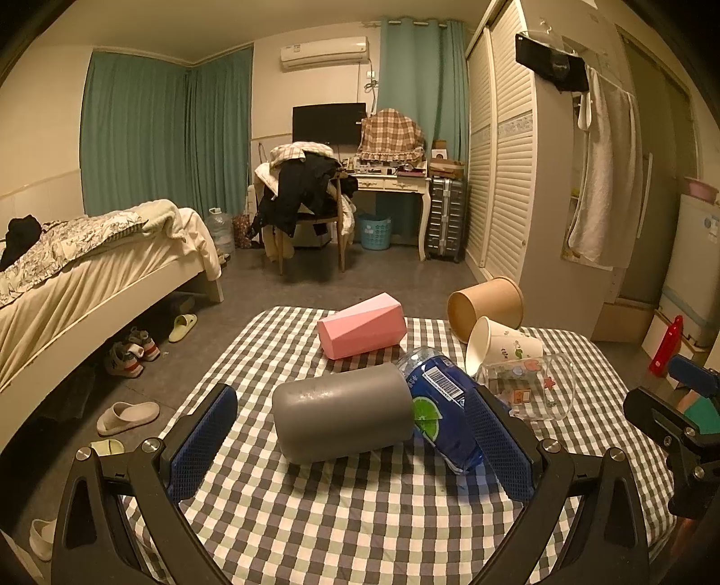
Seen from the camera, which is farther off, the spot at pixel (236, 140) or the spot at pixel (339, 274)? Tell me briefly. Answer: The spot at pixel (236, 140).
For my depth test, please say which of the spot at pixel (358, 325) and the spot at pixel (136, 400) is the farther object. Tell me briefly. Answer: The spot at pixel (136, 400) is the farther one.
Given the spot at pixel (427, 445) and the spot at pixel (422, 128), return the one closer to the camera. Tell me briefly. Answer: I'd say the spot at pixel (427, 445).
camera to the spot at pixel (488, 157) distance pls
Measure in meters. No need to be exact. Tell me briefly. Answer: I'd say 1.6 meters.
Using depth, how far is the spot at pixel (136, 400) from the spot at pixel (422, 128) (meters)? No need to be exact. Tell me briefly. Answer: About 2.8 meters apart.
